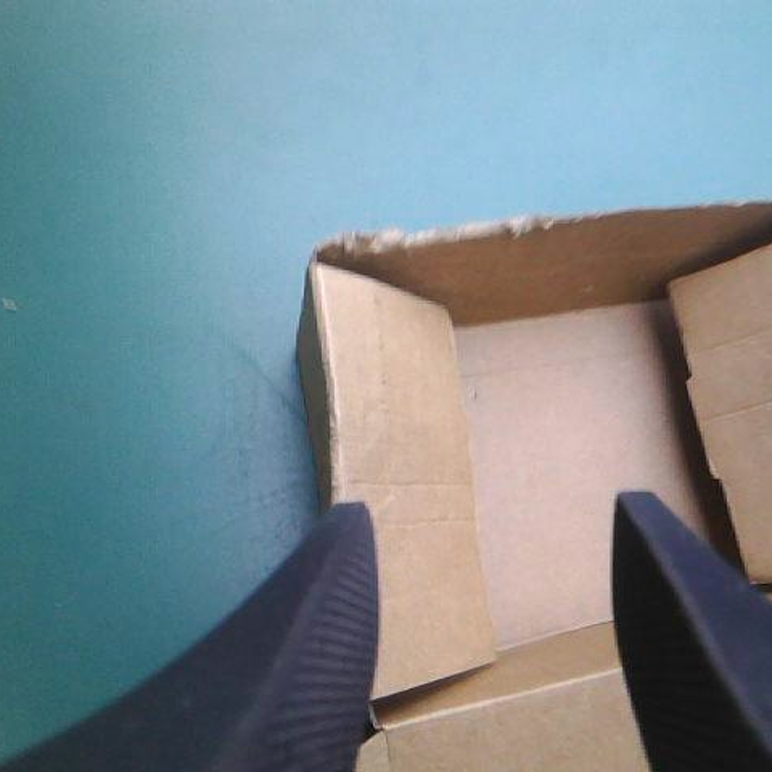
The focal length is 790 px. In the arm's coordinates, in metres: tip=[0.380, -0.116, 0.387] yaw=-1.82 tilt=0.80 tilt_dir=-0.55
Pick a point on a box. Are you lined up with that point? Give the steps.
Box: at (494, 369)
Spot straight below the gripper: (315, 644)
Error right in the image ≈ 0.094 m
Error up in the image ≈ 0.150 m
Image right, in the arm's axes = (cos(yaw), sin(yaw)) = (cos(-1.82), sin(-1.82)) = (-0.247, -0.969)
Image up, in the arm's axes = (-sin(yaw), cos(yaw)) = (0.969, -0.247)
Move = error right · image right + error up · image up = 0.094 · (-0.247, -0.969) + 0.150 · (0.969, -0.247) = (0.122, -0.128) m
New position = tip + move = (0.380, -0.116) + (0.122, -0.128) = (0.502, -0.244) m
Length of the move = √(0.122² + (-0.128)²) = 0.177 m
Lined up (within 0.02 m)? 0.177 ≥ 0.02, so no
